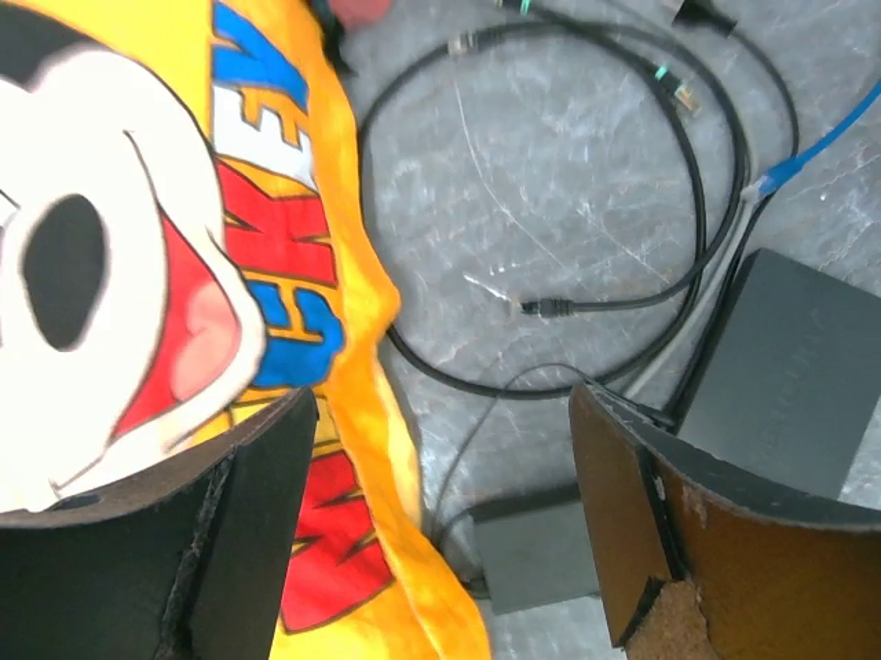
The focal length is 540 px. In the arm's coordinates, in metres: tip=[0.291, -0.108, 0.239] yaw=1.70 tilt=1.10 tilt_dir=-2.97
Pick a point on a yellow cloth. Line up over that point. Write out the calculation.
Yellow cloth: pixel (372, 591)
Going straight down, the gripper lands at: (476, 431)
Gap right in the image ≈ -0.048 m
Gap up in the image ≈ -0.081 m
Image right, in the arm's axes = (cos(yaw), sin(yaw)) = (cos(1.70), sin(1.70)) = (-0.129, 0.992)
Image up, in the arm's axes = (-sin(yaw), cos(yaw)) = (-0.992, -0.129)
Move = gap right * image right + gap up * image up = -0.048 * (-0.129, 0.992) + (-0.081) * (-0.992, -0.129) = (0.087, -0.037) m
Goal = tip + move = (0.291, -0.108) + (0.087, -0.037) = (0.378, -0.145) m
Length of the move = sqrt(0.087^2 + (-0.037)^2) = 0.095 m
Already lined up (within 0.02 m)? 0.095 >= 0.02, so no
